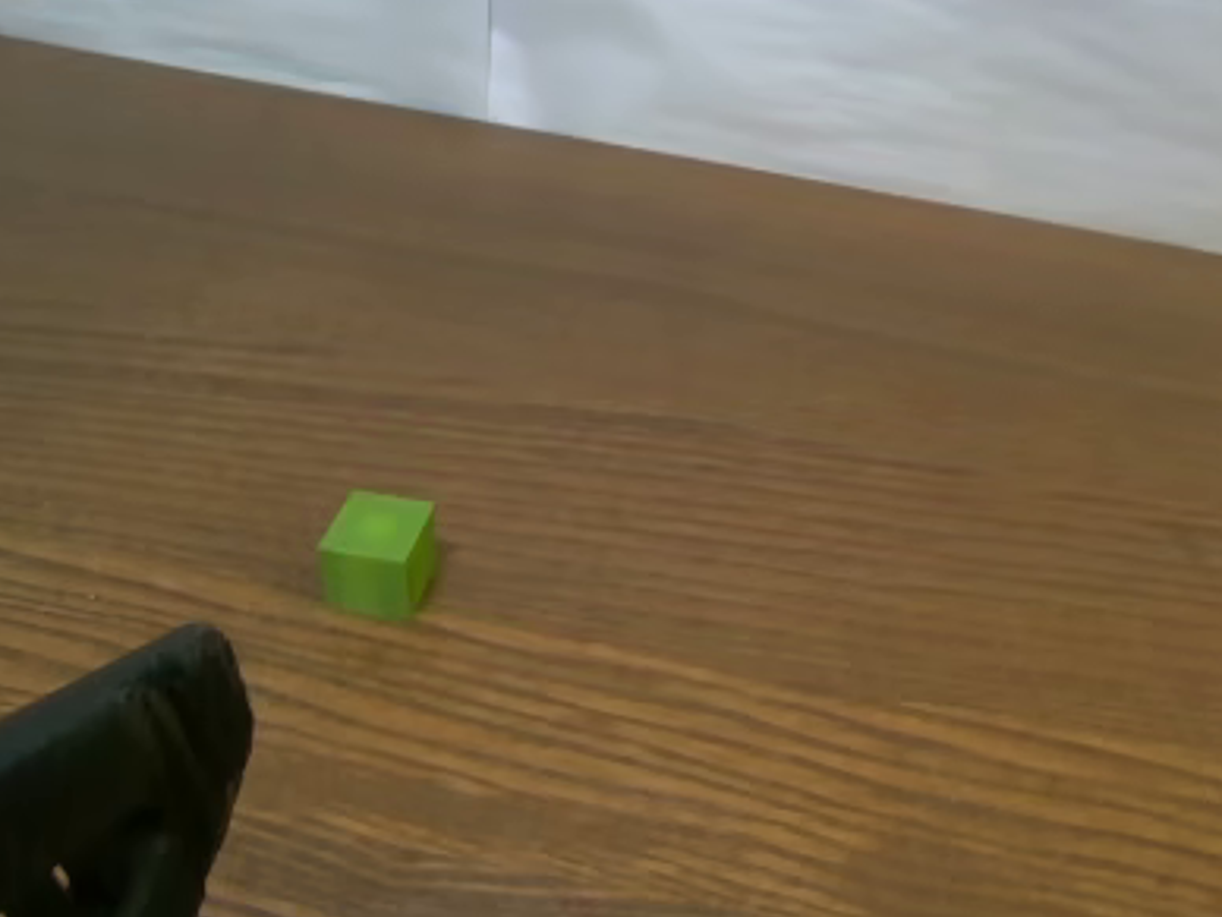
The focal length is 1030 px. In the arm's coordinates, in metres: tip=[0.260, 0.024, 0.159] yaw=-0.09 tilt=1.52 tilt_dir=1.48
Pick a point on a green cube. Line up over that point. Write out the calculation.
Green cube: at (376, 553)
Going straight down, the gripper lands: below the picture
Gap right in the picture ≈ -0.095 m
Gap up in the picture ≈ 0.161 m
Picture right, in the arm's axes = (cos(yaw), sin(yaw)) = (cos(-0.09), sin(-0.09)) = (0.996, -0.090)
Picture up, in the arm's axes = (-sin(yaw), cos(yaw)) = (0.090, 0.996)
Move = gap right · picture right + gap up · picture up = -0.095 · (0.996, -0.090) + 0.161 · (0.090, 0.996) = (-0.080, 0.169) m
New position = tip + move = (0.260, 0.024) + (-0.080, 0.169) = (0.180, 0.193) m
Distance to move = √((-0.080)² + 0.169²) = 0.187 m
Lined up already (within 0.02 m)? 0.187 ≥ 0.02, so no
